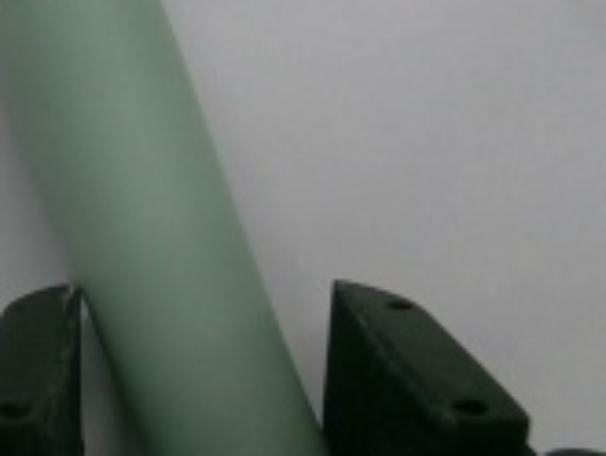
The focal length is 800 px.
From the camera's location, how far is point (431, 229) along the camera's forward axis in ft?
0.439

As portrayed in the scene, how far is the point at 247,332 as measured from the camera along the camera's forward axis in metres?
0.084

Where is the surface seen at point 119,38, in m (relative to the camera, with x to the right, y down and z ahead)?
(-0.023, -0.024, 0.100)

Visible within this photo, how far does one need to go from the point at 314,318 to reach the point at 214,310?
42mm

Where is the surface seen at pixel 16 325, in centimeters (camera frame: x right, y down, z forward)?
(-3.0, 1.0, 8.0)

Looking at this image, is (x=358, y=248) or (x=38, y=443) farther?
(x=358, y=248)

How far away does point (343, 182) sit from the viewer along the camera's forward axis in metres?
0.131

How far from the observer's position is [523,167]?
142 mm

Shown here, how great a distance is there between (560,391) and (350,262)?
3.8cm

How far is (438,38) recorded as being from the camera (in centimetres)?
14.5

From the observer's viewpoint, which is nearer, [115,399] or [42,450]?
[42,450]

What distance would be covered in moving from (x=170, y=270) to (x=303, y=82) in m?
0.059

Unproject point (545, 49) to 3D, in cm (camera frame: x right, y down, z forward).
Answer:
(3.9, -3.0, 15.0)

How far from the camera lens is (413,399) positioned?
0.246 ft

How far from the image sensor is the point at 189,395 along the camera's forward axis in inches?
3.16

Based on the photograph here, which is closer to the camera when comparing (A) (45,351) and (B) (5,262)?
(A) (45,351)

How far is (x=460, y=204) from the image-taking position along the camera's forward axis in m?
0.137

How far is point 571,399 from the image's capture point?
5.23 inches

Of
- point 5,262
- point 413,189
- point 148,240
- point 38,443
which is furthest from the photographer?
point 413,189

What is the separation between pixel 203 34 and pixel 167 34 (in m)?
0.027

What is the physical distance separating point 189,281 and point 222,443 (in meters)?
0.017

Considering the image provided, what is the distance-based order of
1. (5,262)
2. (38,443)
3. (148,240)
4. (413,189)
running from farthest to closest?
(413,189) > (5,262) > (148,240) > (38,443)

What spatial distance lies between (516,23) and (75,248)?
94 mm
